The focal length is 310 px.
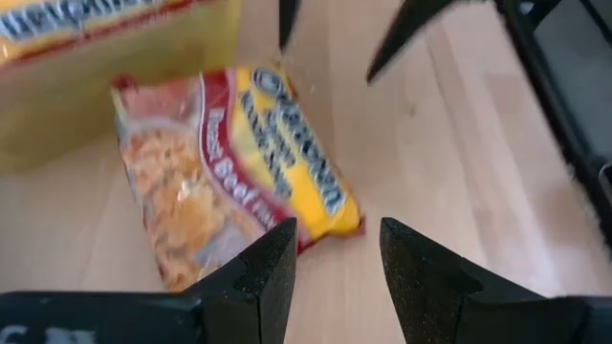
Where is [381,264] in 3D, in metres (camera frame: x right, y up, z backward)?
(0.045, -0.055, -0.192)

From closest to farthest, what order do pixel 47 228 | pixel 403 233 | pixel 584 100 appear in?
pixel 403 233
pixel 47 228
pixel 584 100

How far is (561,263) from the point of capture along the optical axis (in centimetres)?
20.9

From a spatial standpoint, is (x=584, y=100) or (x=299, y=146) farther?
(x=584, y=100)

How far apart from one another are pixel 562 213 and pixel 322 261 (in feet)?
0.61

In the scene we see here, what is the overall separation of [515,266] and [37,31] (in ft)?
1.01

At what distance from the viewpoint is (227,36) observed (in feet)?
0.68

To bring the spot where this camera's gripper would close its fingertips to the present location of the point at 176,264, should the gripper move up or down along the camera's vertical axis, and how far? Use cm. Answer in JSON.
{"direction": "down", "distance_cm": 2.4}

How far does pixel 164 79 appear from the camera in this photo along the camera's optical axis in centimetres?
20.0

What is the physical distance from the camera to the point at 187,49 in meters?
0.19

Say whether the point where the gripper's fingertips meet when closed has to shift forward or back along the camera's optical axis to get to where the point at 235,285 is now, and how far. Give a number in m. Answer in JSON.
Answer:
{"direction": "back", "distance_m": 0.049}

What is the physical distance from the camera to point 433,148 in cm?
23.8

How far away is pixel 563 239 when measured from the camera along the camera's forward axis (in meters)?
0.22

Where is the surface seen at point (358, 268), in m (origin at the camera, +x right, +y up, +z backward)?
(0.030, -0.057, -0.189)

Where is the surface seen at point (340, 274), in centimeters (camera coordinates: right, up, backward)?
(1.9, -6.0, -18.6)

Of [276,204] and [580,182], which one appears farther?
[580,182]

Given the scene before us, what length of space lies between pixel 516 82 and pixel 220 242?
0.979ft

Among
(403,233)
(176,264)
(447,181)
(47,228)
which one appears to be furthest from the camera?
(447,181)

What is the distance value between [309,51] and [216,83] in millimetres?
113

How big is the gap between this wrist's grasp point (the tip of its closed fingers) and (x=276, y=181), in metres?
0.07

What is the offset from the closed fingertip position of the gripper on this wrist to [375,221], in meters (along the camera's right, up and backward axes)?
(0.034, -0.011, -0.095)

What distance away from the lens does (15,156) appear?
0.18 meters

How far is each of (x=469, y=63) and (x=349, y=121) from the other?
0.14 metres

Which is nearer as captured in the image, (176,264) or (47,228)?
(176,264)

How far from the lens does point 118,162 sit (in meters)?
0.20

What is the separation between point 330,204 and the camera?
169mm

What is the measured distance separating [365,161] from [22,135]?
209 millimetres
